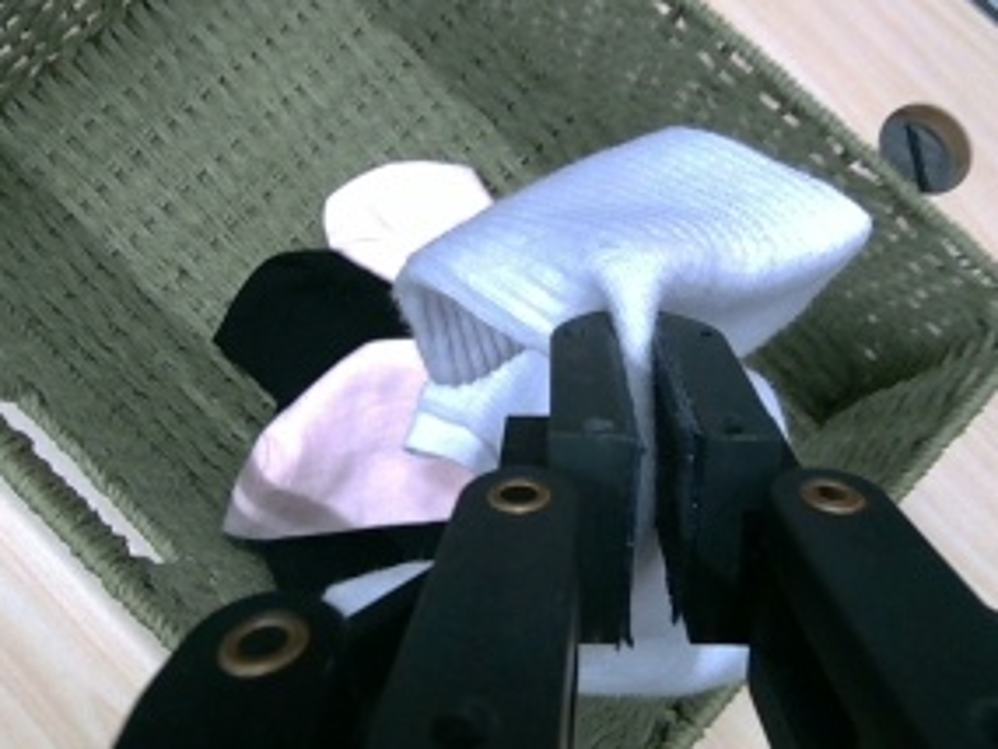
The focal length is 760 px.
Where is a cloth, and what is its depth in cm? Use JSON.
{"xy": [407, 197], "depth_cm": 34.7}
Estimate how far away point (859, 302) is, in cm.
32.0
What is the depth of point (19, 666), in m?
0.315
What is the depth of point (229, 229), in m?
0.349
